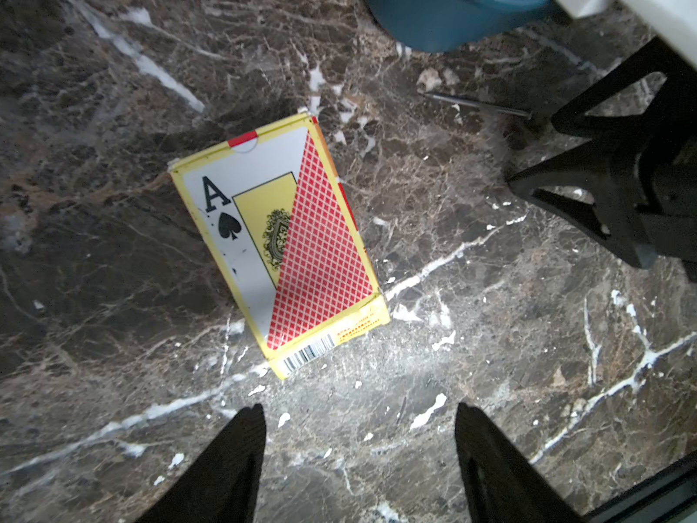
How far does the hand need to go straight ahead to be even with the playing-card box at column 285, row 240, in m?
Looks like 0.063 m.
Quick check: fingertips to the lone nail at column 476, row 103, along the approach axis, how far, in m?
That'd be 0.139 m.
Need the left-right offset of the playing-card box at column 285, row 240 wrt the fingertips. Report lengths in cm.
Best guess: 3.6 cm to the left.
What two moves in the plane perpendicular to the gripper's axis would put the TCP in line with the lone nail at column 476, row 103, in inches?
It's 2.8 in to the right and 3.3 in up in the gripper's frame.
